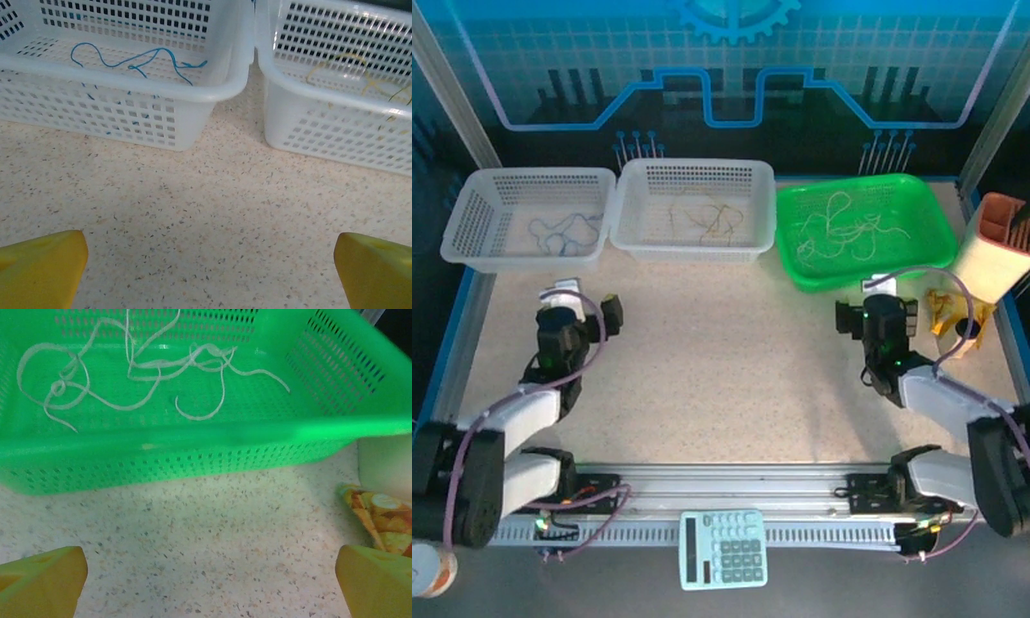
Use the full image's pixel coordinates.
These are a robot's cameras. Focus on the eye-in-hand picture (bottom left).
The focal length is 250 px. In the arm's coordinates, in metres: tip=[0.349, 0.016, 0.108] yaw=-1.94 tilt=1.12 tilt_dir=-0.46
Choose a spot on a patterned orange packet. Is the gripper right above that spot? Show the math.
Patterned orange packet: pixel (379, 516)
Where the gripper would land: (184, 604)
Offset right in the image: about 0.151 m
Offset up in the image: about 0.062 m
Image right, in the arm's axes = (cos(yaw), sin(yaw)) = (cos(-1.94), sin(-1.94)) = (-0.361, -0.933)
Image up, in the arm's axes = (-sin(yaw), cos(yaw)) = (0.933, -0.361)
Move = offset right * image right + offset up * image up = 0.151 * (-0.361, -0.933) + 0.062 * (0.933, -0.361) = (0.003, -0.163) m
Goal = tip + move = (0.349, 0.016) + (0.003, -0.163) = (0.352, -0.147) m
Distance to move = sqrt(0.003^2 + (-0.163)^2) = 0.163 m
Lined up (within 0.02 m)? 0.163 >= 0.02, so no
